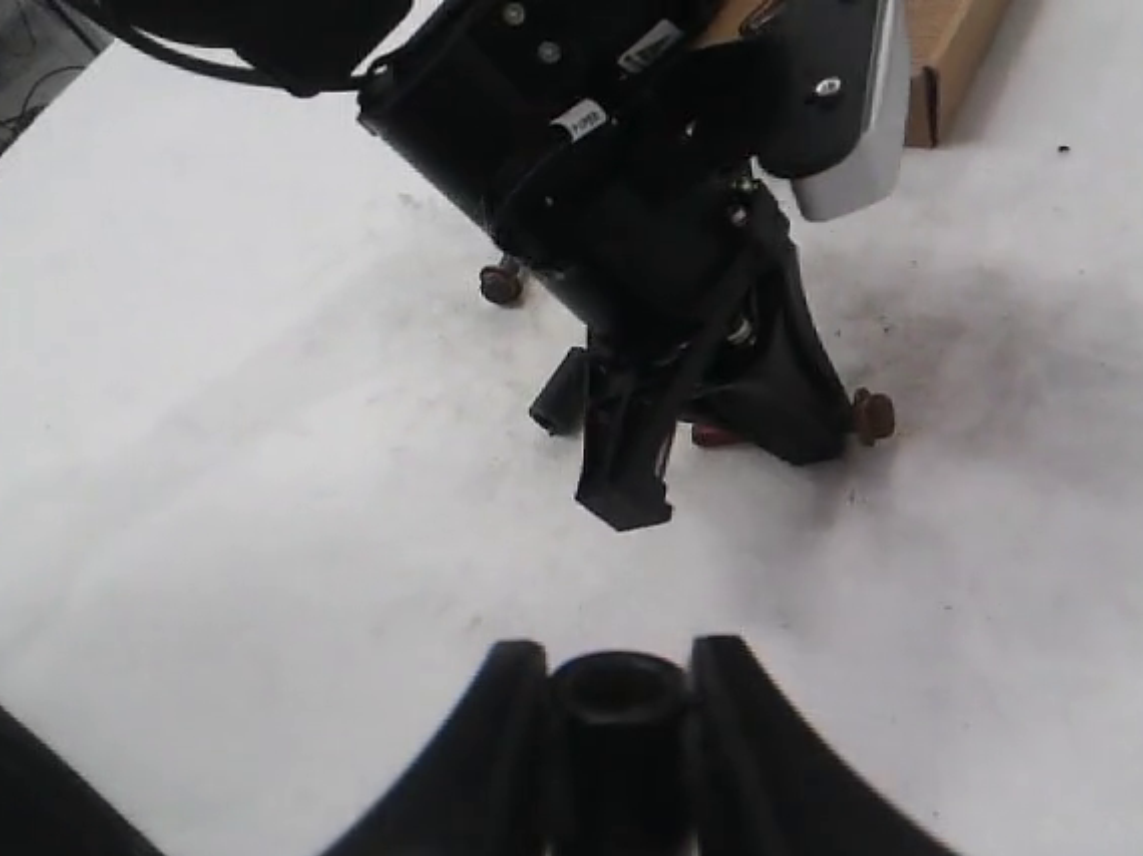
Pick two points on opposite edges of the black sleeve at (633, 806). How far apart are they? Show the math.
True size ≈ 1.5 cm
Edges: (554, 806), (690, 806)
Size in the image = 690 − 554 = 136 px
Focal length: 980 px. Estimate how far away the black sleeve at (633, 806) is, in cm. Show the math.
Distance = focal length × true size / size in the image = 980 × 1.5 / 136 = 10.8 cm
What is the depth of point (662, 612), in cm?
34.0
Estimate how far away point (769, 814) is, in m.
0.078
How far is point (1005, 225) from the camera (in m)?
0.375
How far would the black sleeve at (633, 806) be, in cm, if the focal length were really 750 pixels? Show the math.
Distance = focal length × true size / size in the image = 750 × 1.5 / 136 = 8.3 cm
